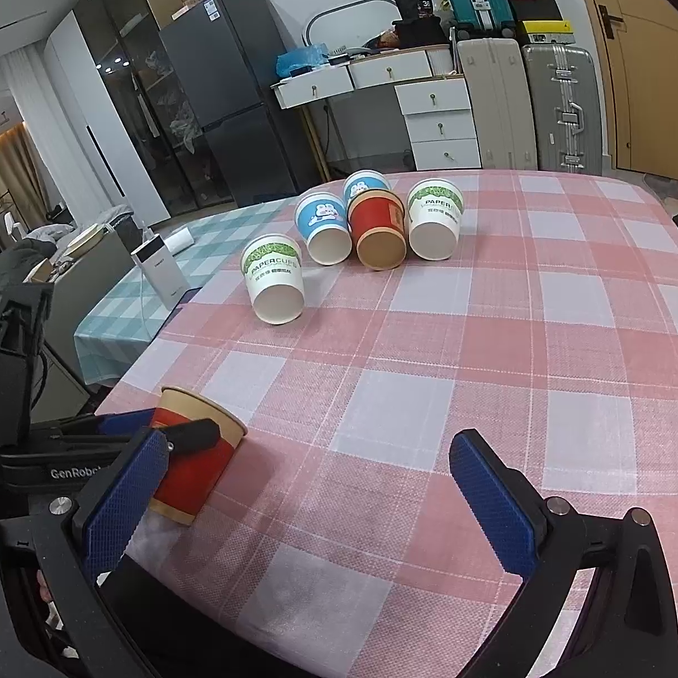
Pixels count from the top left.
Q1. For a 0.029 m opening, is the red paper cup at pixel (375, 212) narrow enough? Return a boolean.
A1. false

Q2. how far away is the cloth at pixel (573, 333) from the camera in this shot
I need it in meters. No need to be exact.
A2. 0.23 m

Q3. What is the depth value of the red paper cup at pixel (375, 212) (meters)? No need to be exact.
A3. 0.36 m

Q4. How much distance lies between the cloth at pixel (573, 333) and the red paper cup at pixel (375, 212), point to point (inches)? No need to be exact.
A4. 10 in

